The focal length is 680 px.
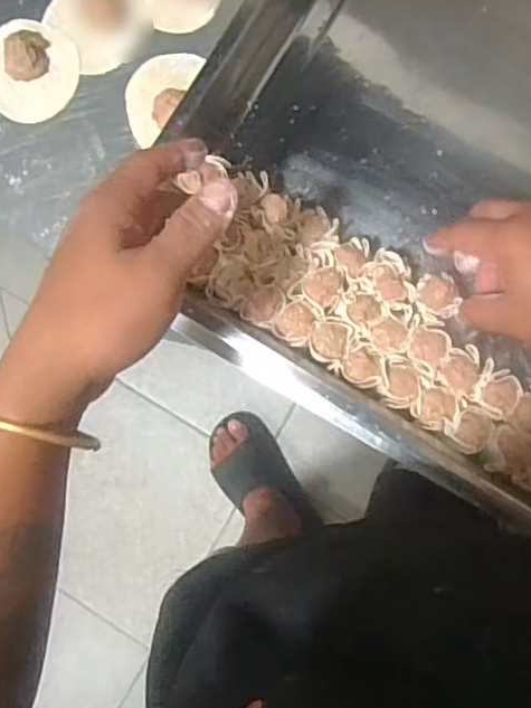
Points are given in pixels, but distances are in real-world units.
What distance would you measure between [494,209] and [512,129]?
1.924ft

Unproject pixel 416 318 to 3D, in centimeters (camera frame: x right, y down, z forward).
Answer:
(10.5, -2.5, 46.9)

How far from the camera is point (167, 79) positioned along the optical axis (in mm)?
522

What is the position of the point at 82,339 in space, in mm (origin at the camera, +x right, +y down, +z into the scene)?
(-82, -7, 309)

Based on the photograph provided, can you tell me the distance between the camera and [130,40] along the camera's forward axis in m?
0.525

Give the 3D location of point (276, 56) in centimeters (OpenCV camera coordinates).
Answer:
(0.8, -22.7, 50.8)

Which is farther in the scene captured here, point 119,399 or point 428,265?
point 119,399

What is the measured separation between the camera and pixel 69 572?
1.392 metres

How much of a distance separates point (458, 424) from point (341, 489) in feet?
2.863

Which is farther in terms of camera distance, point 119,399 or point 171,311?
point 119,399

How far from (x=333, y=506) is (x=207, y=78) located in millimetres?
977

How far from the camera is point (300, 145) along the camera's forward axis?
0.513 meters

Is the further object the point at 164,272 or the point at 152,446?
the point at 152,446

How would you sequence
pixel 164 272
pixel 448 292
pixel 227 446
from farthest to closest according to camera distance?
pixel 227 446 → pixel 448 292 → pixel 164 272

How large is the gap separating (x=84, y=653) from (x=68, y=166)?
109.7 cm

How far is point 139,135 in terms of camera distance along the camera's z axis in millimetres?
519

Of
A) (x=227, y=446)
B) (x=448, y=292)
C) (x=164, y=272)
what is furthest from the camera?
(x=227, y=446)

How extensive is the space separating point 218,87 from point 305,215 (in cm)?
11.1

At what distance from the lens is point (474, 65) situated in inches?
36.01

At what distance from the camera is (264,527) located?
1195mm

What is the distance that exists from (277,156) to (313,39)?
92 millimetres

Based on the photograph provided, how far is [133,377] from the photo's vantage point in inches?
52.87

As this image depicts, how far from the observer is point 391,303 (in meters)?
0.469
